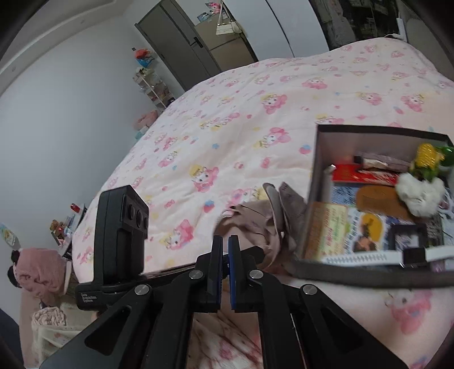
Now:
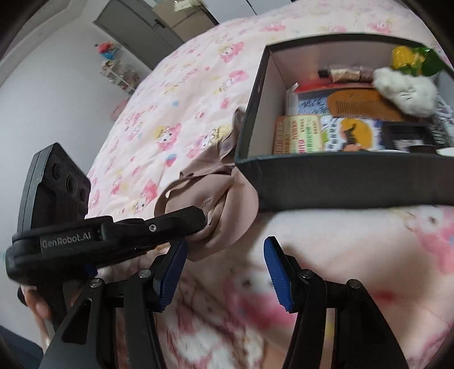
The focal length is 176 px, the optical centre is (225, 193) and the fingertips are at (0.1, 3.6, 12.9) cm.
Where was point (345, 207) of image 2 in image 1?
[349, 285]
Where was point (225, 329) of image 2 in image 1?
[251, 356]
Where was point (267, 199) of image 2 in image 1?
[299, 274]
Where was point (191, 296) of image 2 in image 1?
[230, 331]
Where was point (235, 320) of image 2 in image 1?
[260, 350]
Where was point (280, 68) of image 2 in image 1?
[323, 148]
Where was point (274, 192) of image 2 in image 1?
[308, 272]
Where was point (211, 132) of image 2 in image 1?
[252, 192]
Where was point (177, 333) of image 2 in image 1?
[217, 359]
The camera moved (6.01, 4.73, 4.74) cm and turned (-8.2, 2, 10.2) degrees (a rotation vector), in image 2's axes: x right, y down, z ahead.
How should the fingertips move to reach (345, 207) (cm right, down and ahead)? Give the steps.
Match in image 1: (349, 285)
Lens distortion: too large to triangulate
Estimated depth: about 11.6 cm
Right of the camera: about 9.7 cm
Down from the camera: about 1.1 cm
From the fingertips = (right, down, depth) - fingertips = (9.7, 1.1, 11.6) - (0.1, 3.6, 12.9) = (9.6, -2.5, -1.3) cm
Between the fingers? no
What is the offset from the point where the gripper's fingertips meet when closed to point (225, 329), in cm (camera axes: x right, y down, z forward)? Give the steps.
Match in image 1: (251, 356)
Lens distortion: too large to triangulate
Estimated depth: about 11.2 cm
Right of the camera: about 0.0 cm
Down from the camera: about 11.2 cm
From the fingertips = (right, down, depth) - fingertips = (0.0, 11.2, 11.2) - (0.1, 3.6, 12.9) = (-0.1, 7.6, -1.7) cm
Between the fingers? no
